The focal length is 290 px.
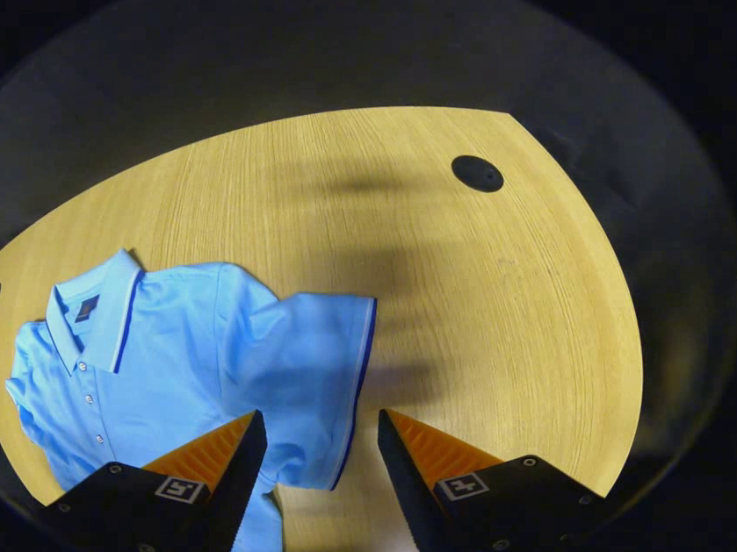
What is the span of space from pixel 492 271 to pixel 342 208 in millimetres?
125

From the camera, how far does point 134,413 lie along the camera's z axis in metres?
0.14

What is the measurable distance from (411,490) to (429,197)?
0.21 metres

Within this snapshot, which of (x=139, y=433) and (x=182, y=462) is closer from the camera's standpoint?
(x=182, y=462)

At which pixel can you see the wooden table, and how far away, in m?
[499,321], 0.182 m

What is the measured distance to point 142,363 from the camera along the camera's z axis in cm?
15.9

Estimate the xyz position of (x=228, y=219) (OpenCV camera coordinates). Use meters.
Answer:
(-0.114, -0.055, 0.210)

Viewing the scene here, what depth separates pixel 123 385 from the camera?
0.15 meters

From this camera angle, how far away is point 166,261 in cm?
19.4

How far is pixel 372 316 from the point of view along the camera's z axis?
18.2cm

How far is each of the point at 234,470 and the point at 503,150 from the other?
35.7 centimetres

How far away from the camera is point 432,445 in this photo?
9.9 cm

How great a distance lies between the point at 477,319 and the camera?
0.18 metres

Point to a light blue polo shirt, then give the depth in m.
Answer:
(165, 366), 0.159 m

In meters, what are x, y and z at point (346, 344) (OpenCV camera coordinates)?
(-0.013, 0.049, 0.174)

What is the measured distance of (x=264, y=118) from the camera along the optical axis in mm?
254

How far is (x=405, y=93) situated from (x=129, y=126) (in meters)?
0.31

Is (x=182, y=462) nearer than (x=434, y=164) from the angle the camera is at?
Yes

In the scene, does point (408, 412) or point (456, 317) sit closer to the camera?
point (408, 412)
